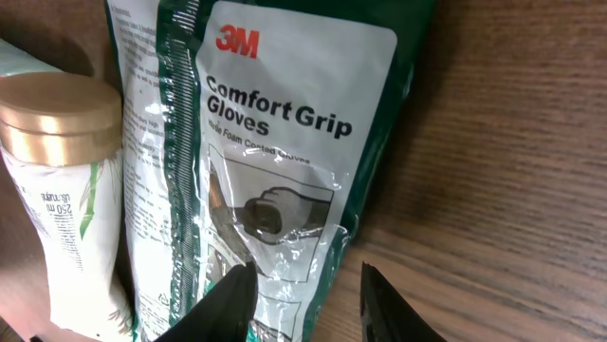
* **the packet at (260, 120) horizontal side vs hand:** Left
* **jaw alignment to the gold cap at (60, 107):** Left 4.1 inches, up 1.6 inches
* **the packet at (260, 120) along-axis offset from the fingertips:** 0.8 inches
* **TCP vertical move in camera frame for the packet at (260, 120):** Up
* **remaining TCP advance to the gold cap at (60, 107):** 2.3 inches
